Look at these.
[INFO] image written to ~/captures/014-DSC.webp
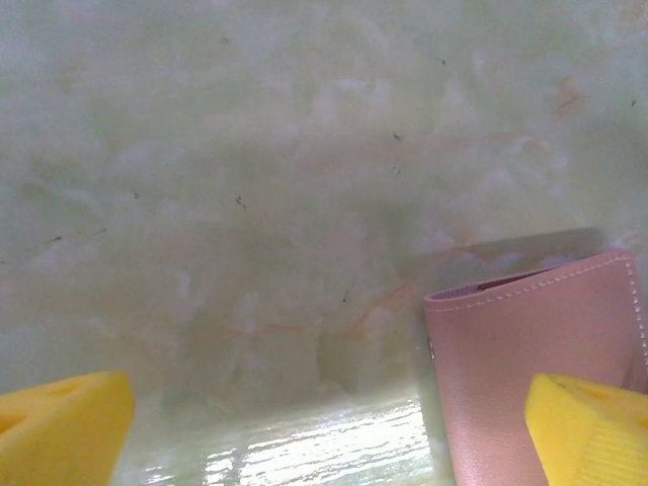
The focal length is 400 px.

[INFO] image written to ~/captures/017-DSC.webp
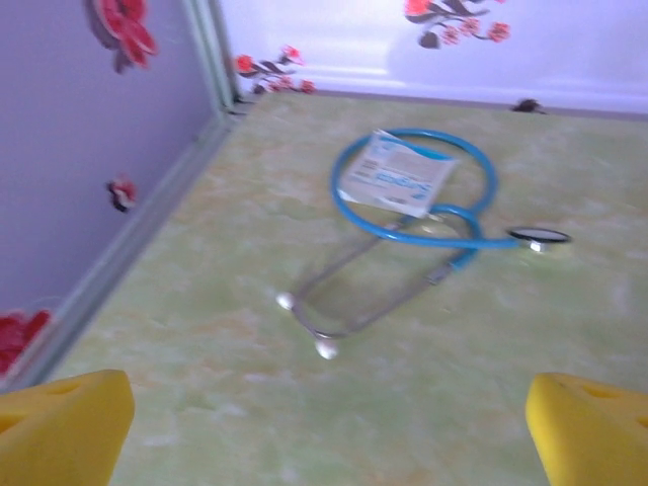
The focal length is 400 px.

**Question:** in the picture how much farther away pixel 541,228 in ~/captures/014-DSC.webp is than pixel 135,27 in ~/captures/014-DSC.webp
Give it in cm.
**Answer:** 2.3

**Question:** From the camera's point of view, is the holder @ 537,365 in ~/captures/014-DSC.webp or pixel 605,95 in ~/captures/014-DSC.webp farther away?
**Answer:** pixel 605,95 in ~/captures/014-DSC.webp

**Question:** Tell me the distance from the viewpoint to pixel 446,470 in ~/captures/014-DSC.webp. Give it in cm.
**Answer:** 12.8

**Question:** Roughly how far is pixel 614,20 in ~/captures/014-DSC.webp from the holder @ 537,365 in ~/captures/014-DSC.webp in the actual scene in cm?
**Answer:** 12.5

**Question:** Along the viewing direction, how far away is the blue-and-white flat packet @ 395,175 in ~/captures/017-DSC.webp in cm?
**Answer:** 39.3

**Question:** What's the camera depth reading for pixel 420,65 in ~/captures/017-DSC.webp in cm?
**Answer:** 48.5

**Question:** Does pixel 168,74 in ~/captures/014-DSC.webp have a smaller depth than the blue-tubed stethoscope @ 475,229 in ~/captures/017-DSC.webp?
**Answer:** Yes.

